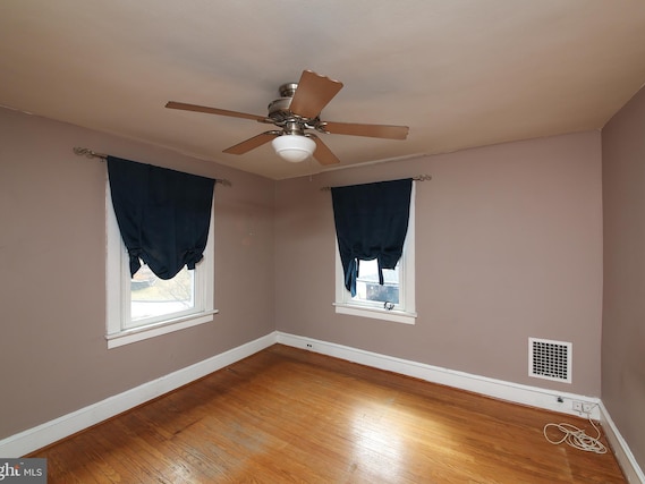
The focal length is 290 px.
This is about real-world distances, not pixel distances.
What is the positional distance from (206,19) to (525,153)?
259cm

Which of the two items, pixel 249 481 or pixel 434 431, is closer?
pixel 249 481

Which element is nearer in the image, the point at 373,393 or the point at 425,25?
the point at 425,25

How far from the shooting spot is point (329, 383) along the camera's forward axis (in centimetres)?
290

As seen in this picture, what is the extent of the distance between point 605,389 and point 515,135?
2091 millimetres

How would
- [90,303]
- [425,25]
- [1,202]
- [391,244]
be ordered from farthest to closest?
[391,244]
[90,303]
[1,202]
[425,25]

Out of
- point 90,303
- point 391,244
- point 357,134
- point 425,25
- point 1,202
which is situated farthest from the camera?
point 391,244

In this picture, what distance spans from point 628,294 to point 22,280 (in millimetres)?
3996

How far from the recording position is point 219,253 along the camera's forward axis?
10.8ft

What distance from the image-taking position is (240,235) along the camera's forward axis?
3.55 metres

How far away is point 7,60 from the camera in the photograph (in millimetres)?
1438

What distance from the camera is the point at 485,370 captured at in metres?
2.63

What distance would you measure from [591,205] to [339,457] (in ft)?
8.79

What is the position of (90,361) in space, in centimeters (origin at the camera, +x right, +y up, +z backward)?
(-182, -94, -232)

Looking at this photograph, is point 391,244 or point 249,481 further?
point 391,244

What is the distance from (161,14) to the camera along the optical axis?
112cm

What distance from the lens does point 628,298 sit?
1767 mm

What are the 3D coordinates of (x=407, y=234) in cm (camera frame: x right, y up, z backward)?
(92, 8, -305)

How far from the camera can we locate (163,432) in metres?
2.21

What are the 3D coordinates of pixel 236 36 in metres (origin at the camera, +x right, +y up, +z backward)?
(-0.37, 0.88, -1.24)

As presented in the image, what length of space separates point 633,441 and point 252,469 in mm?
2315

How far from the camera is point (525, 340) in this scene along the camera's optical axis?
2465 millimetres

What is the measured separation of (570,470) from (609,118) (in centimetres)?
240
